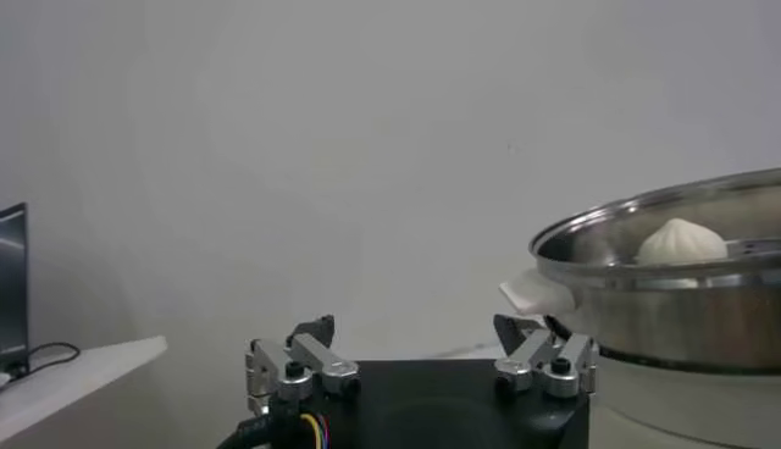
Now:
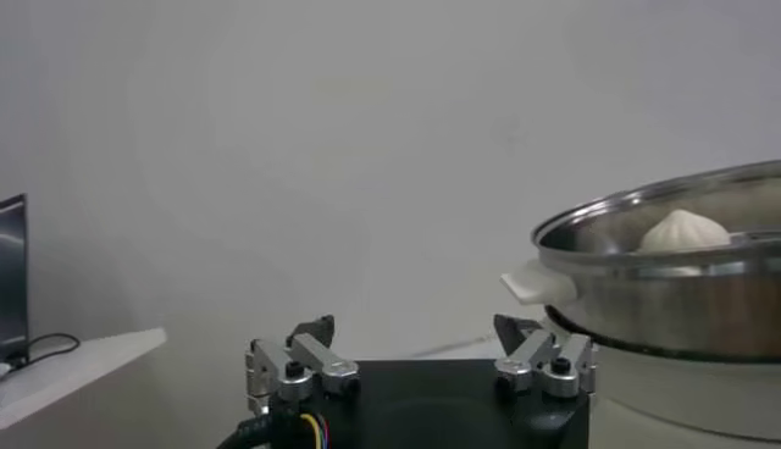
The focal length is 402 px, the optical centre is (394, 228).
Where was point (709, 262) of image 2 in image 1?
[705, 275]
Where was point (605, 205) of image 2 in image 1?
[603, 213]
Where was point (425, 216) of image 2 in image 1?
[424, 223]
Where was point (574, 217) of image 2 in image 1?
[572, 225]
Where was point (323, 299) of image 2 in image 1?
[322, 300]
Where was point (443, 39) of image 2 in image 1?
[442, 47]
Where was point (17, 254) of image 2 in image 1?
[18, 263]
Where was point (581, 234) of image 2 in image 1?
[579, 241]
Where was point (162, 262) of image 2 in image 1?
[163, 270]
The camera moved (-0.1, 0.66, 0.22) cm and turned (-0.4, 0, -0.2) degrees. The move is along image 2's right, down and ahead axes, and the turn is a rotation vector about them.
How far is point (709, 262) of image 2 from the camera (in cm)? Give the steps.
In image 1: (705, 275)
Lens distortion: small
Corrected for the turn = (705, 275) rotated by (0.4, 0, 0.2) degrees = (705, 273)
Parallax in y = 273 - 262 = 11 px
Pixels from centre = 273 - 228 = 45 px
Depth = (focal length * move down - pixels from centre * move ahead) / parallax = (402 * 0.66 - 45 * 0.22) / 11 = (265.32 - 9.9) / 11 = 255.42 / 11 = 23.2 cm
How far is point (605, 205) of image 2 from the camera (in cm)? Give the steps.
In image 1: (603, 213)
Lens distortion: small
Corrected for the turn = (603, 213) rotated by (0.4, 0, 0.2) degrees = (603, 211)
Parallax in y = 211 - 205 = 6 px, too small to triangulate
Estimated depth ≈ 47.4 cm
